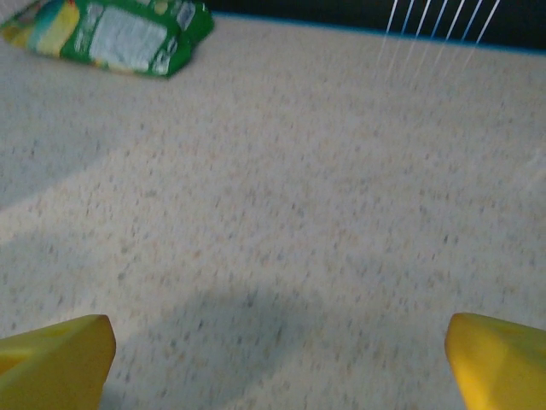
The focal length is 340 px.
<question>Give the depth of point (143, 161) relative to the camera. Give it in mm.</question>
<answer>244</answer>
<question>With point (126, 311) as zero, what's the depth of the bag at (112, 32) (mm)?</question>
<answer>136</answer>
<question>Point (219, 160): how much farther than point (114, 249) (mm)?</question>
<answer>51</answer>
